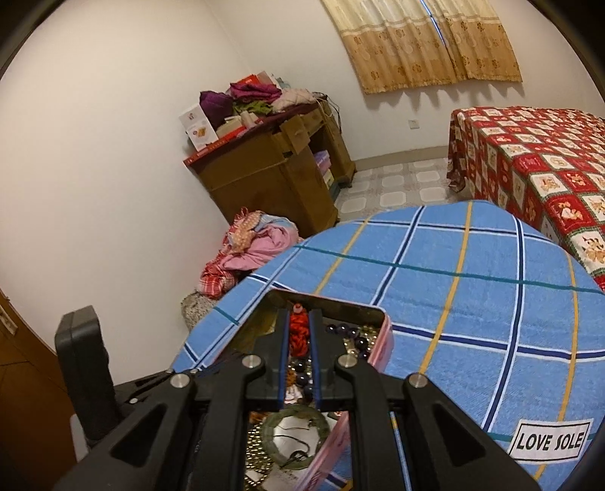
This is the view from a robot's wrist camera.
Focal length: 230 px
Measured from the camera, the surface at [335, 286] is 0.28 m away.
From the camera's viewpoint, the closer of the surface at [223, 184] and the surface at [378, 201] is the surface at [223, 184].
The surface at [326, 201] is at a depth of 1.38 m.
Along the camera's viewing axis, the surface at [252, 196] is 1.23 m out.
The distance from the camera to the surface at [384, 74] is 1.30 m.
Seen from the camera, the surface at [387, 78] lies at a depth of 1.31 m.
